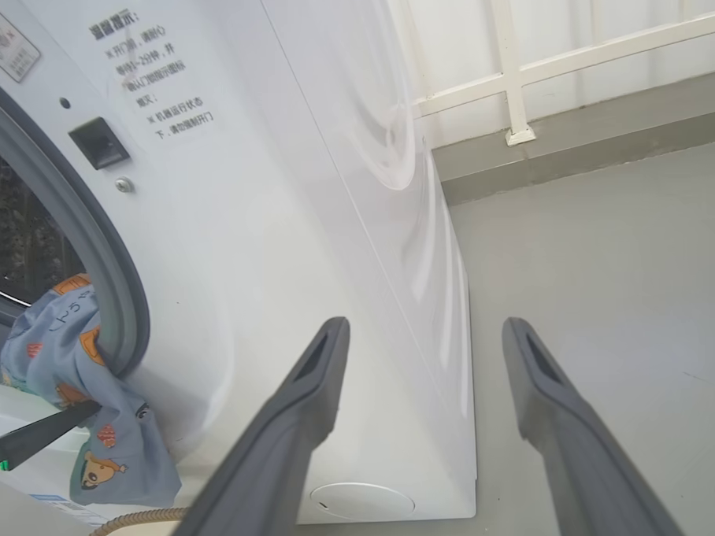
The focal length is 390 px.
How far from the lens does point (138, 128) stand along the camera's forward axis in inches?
6.71

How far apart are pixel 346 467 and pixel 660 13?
976 millimetres

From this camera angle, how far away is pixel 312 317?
0.220 metres

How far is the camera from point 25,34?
176mm

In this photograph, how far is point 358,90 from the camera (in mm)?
271

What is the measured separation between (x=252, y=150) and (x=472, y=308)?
0.535 meters

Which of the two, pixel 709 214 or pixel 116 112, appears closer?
pixel 116 112

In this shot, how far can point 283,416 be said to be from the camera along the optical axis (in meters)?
0.074

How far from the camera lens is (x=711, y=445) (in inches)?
13.14

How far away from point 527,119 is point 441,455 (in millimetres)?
869

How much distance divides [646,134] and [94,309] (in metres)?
0.932

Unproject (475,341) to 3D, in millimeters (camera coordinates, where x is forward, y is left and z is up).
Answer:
(574, -179, -113)

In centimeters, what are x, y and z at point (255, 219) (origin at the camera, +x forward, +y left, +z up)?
(18.6, 4.6, 2.2)

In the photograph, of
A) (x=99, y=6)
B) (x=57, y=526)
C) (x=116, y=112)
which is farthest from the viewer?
(x=57, y=526)

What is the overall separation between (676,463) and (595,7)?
80.8 centimetres

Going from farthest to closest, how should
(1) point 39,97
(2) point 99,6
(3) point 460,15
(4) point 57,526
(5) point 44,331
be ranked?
(3) point 460,15 → (4) point 57,526 → (5) point 44,331 → (1) point 39,97 → (2) point 99,6

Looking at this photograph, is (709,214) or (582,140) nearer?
(709,214)

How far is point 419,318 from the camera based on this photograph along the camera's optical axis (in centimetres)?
31.2

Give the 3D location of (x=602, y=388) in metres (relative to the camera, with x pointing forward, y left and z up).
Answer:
(0.432, -0.296, -0.147)

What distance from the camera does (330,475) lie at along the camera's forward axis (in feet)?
1.137

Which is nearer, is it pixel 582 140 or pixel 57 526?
pixel 57 526

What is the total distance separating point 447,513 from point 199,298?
12.18 inches

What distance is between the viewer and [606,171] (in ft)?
2.486
